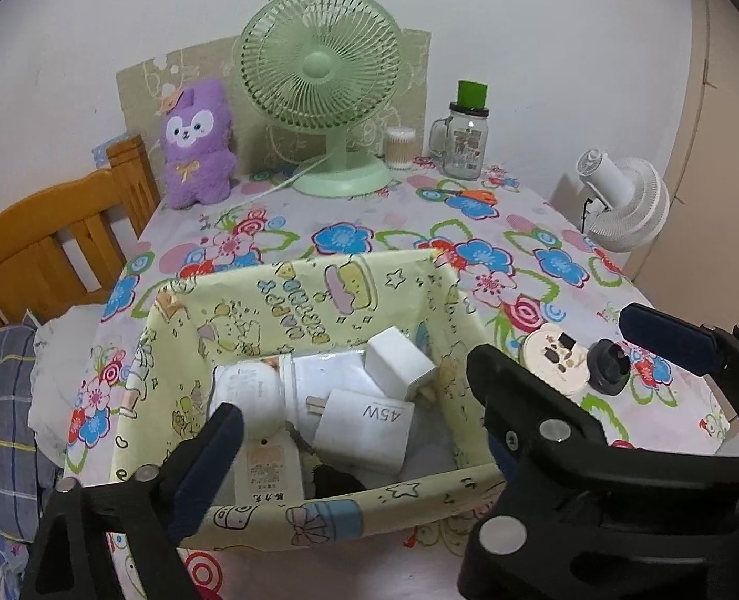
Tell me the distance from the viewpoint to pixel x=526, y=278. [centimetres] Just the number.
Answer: 35
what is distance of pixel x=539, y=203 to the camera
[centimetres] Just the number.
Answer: 51
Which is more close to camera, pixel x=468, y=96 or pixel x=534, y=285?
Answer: pixel x=534, y=285
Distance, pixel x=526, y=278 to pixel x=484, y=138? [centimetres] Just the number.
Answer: 31
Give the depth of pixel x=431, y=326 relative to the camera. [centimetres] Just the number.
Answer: 22
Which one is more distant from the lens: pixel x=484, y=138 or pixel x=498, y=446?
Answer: pixel x=484, y=138
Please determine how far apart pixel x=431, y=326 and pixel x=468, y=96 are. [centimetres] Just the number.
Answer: 45
